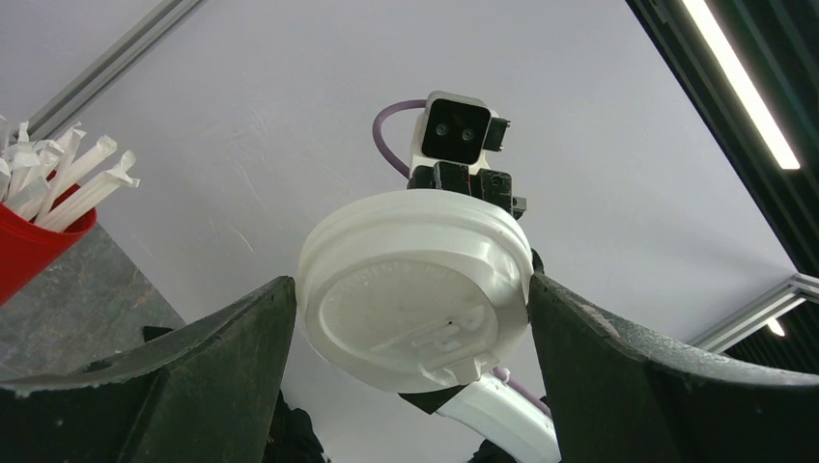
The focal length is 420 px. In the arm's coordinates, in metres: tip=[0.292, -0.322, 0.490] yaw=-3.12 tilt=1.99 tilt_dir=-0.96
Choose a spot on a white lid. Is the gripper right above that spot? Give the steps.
White lid: pixel (416, 262)
Spot straight below the gripper: (335, 344)
Error right in the picture ≈ -0.009 m, after correcting for the viewing angle (in raw pixels, the point is right of the landing spot)
Error up in the picture ≈ -0.020 m, after correcting for the viewing angle (in raw pixels, the point is above the landing spot)
Picture right, in the arm's axes = (cos(yaw), sin(yaw)) = (cos(-3.12), sin(-3.12)) = (-1.000, -0.022)
Picture up, in the arm's axes = (-sin(yaw), cos(yaw)) = (0.022, -1.000)
Move = error right * picture right + error up * picture up = -0.009 * (-1.000, -0.022) + (-0.020) * (0.022, -1.000) = (0.009, 0.020) m
Goal = tip + move = (0.292, -0.322) + (0.009, 0.020) = (0.301, -0.302) m
Distance to move = sqrt(0.009^2 + 0.020^2) = 0.022 m
Lined up (within 0.02 m)? 0.022 >= 0.02, so no
